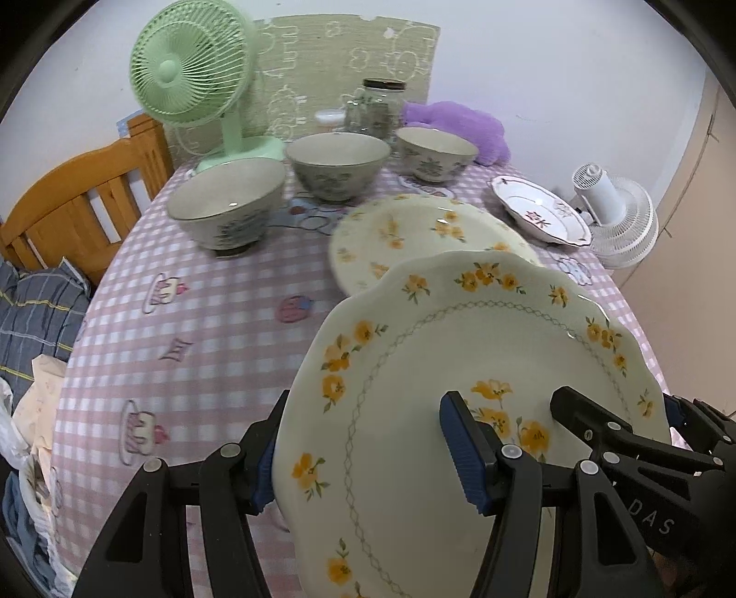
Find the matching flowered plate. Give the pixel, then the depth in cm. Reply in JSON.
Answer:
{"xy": [414, 234], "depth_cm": 28.8}

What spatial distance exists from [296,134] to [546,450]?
2.065 ft

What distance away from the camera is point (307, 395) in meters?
0.094

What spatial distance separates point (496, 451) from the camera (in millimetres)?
75

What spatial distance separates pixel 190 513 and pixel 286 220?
1.001 ft

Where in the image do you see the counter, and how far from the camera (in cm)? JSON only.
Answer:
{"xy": [207, 321], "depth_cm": 21.6}

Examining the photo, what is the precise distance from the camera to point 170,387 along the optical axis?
17.8 cm

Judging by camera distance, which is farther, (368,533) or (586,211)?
(586,211)

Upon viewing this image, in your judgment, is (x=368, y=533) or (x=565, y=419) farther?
(x=565, y=419)

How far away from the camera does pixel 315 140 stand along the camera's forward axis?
314mm

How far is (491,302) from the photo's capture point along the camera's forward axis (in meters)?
0.149

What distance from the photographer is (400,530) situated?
0.088 meters

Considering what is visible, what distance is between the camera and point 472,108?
18.07 inches

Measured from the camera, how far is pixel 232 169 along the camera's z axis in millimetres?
257

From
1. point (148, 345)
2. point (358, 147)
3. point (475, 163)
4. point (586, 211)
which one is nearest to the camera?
point (148, 345)

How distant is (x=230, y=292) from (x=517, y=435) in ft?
0.814

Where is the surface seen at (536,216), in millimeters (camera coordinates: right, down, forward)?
(256, -162, 363)

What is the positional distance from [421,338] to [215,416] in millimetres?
152

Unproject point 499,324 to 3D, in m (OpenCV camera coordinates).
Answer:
(0.072, 0.001, 0.146)
